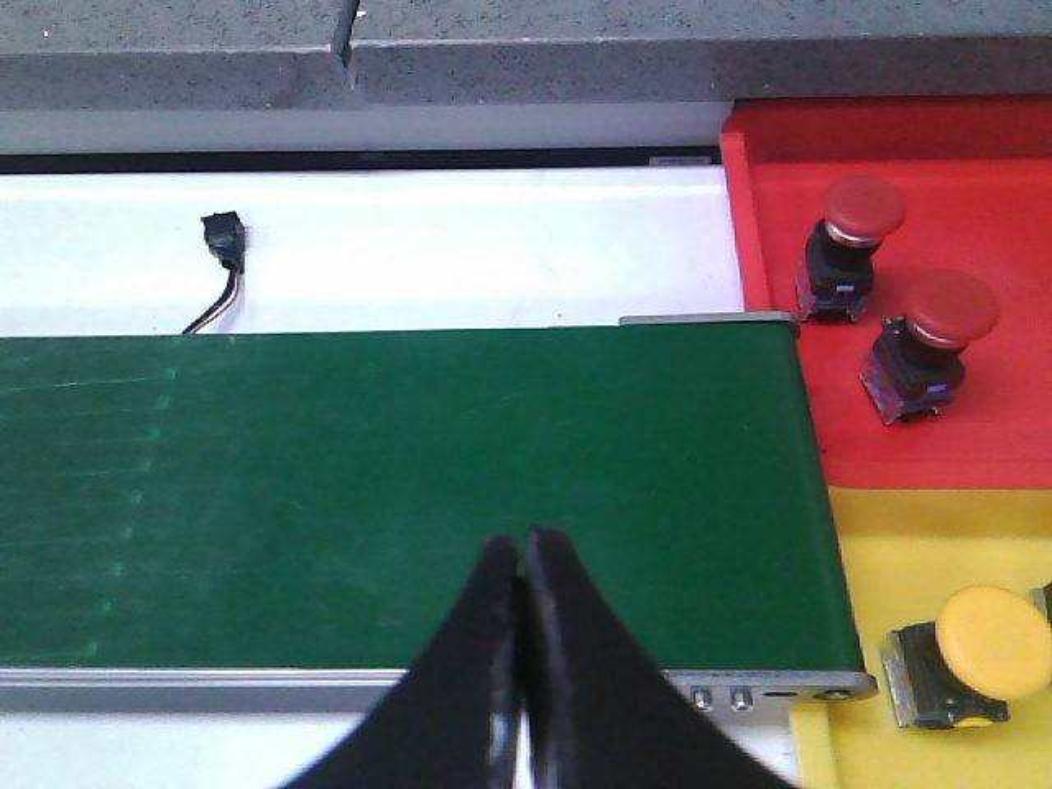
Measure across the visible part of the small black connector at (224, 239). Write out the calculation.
Actual size ~ 3.4 cm
Edges: (222, 214), (228, 268)
Size in pixels = sqrt((228 - 222)**2 + (268 - 214)**2) = 54 px
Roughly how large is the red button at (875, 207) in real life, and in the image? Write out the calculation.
Actual size ~ 3.5 cm
Edges: (824, 207), (904, 207)
Size in pixels = 904 - 824 = 80 px
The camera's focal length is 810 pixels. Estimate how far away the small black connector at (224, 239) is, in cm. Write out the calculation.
Distance from the camera = focal length * actual size / size in pixels = 810 * 3.4 / 54 = 51.0 cm
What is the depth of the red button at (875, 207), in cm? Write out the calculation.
Distance from the camera = focal length * actual size / size in pixels = 810 * 3.5 / 80 = 35.4 cm
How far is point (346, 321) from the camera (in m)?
0.456
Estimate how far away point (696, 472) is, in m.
0.321
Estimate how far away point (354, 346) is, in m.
0.360
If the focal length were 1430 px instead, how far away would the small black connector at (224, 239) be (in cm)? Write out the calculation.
Distance from the camera = focal length * actual size / size in pixels = 1430 * 3.4 / 54 = 90.0 cm
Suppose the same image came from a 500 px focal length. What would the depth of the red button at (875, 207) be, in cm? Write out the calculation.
Distance from the camera = focal length * actual size / size in pixels = 500 * 3.5 / 80 = 21.9 cm
